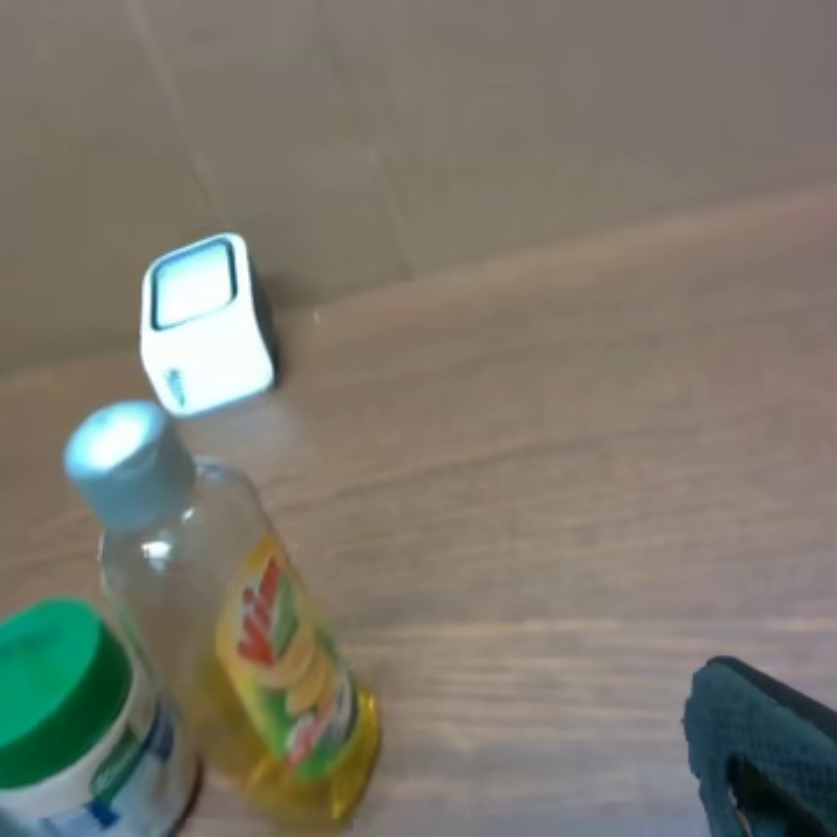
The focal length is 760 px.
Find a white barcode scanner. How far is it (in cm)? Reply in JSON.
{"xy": [208, 352], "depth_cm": 53.6}
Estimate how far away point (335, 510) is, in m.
0.412
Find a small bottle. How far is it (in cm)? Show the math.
Position in the image: (229, 631)
Endpoints: (148, 657), (293, 574)
Apparent size = sqrt((293 - 148)**2 + (657 - 574)**2) = 167 px
Physical size ~ 5.1 cm
Distance from the camera = focal length * physical size / apparent size = 760 * 5.1 / 167 = 23.2 cm
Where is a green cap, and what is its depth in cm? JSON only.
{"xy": [33, 698], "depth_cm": 25.2}
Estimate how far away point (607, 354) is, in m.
0.440
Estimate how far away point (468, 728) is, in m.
0.277
